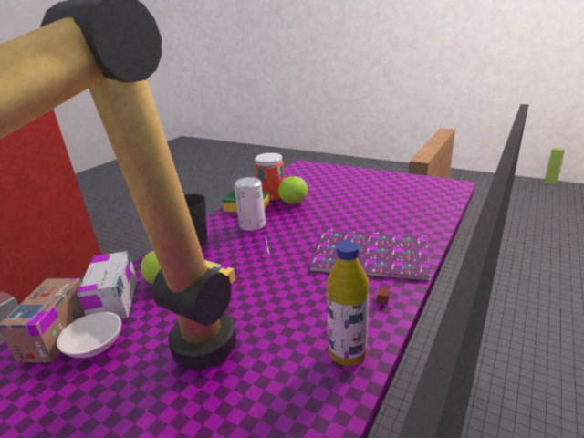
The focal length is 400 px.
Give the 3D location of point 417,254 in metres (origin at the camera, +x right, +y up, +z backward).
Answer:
(0.263, -0.074, -0.832)

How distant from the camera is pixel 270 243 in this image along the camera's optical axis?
934mm

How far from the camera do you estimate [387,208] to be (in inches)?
41.67

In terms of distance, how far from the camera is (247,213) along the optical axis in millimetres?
965

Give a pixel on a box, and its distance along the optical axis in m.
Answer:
(109,285), 0.695 m

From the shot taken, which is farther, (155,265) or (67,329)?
(155,265)

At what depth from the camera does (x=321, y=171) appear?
1.346 metres

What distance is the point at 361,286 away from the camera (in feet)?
1.765

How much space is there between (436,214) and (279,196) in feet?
1.410

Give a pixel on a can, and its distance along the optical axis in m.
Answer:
[250,203], 0.955 m

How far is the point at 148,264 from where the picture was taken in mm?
776

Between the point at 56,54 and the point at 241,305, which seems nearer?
the point at 56,54

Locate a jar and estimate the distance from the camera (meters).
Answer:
(270, 173), 1.106 meters

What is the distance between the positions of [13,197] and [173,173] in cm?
190.0

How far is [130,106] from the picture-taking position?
0.421 m

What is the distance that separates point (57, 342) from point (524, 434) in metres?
1.424

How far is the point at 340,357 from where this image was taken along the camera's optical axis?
59.0 centimetres

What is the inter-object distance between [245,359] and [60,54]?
0.472m

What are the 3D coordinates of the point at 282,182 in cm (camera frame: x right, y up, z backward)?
(-2.6, 10.0, -109.7)

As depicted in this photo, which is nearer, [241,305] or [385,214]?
[241,305]

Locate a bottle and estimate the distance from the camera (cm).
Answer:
[348, 307], 54.4 cm
